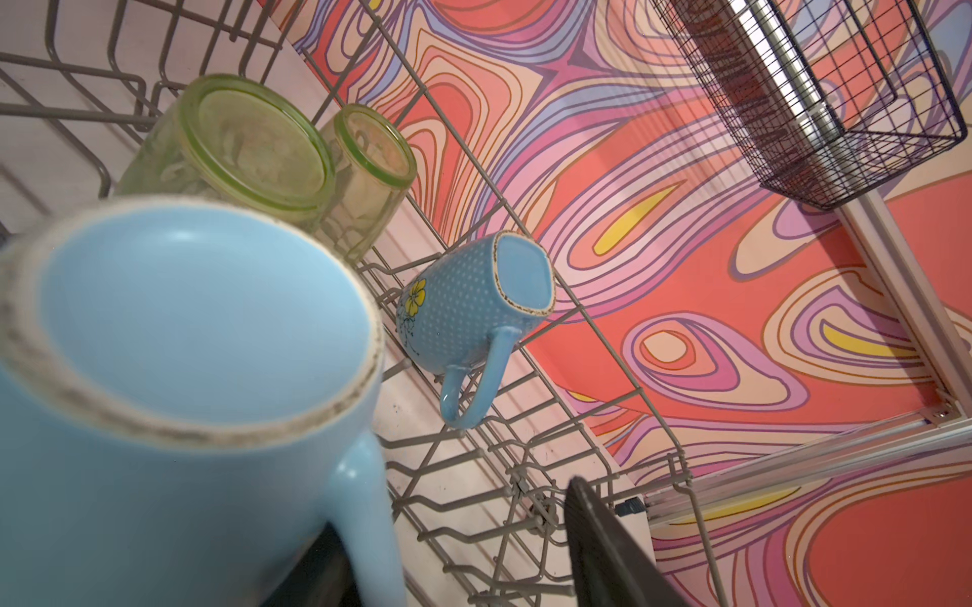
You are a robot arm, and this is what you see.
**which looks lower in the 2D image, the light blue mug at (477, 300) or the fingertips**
the fingertips

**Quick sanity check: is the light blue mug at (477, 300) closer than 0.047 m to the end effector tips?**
no

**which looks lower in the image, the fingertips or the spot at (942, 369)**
the fingertips

